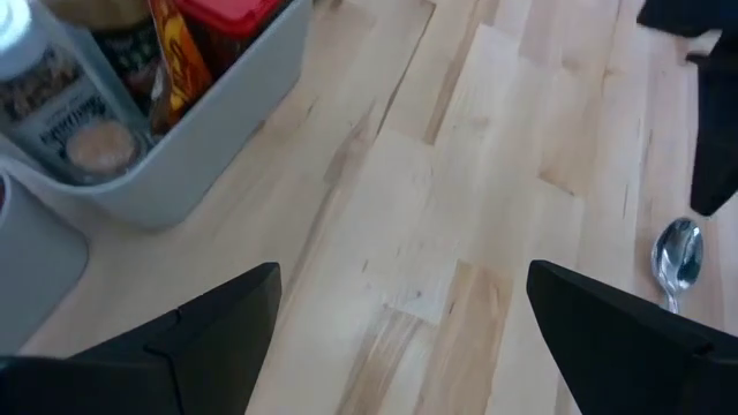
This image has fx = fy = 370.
For the next grasp on the brown packet at x=188, y=82, shift left or shift right? Answer: left
As viewed from the wrist camera, by how much is the brown packet at x=188, y=82 above or below the gripper's line? Answer: up by 0.052 m
How far away from the viewer does the brown packet at x=188, y=82 sit? Answer: 0.193 m
